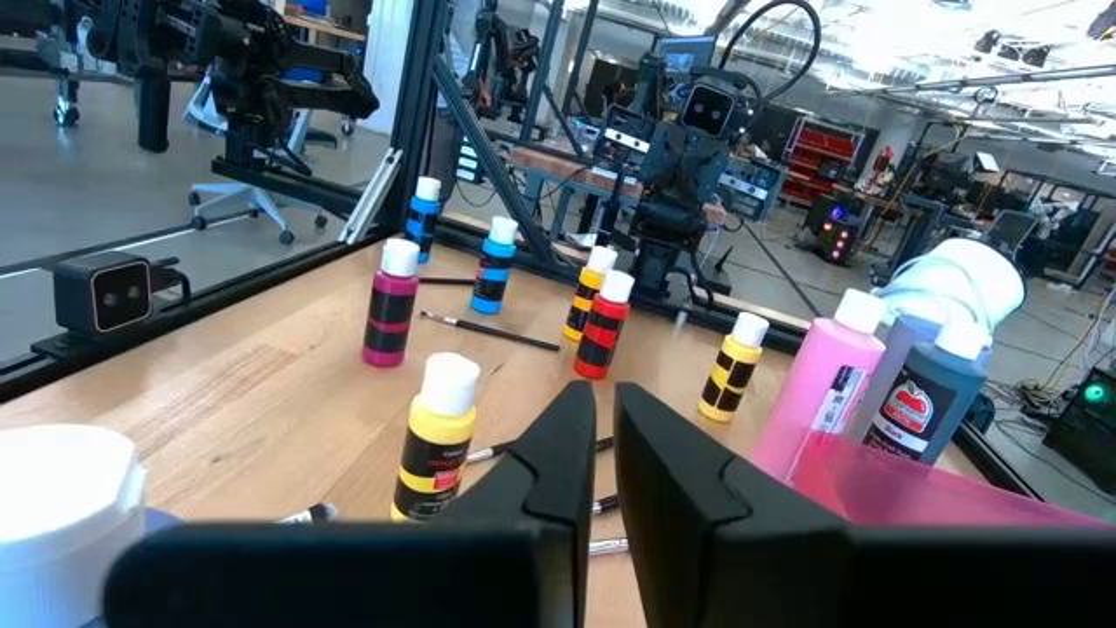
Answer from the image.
Facing the same way as the lens, would the pink bottle at x=843, y=349 be off to your right or left?
Right

Suppose this photo were printed on window glass so it reads correctly from indoors. Seen from indoors, is the white cap at x=450, y=374 to the left or right of the pink bottle at x=843, y=349?
Left

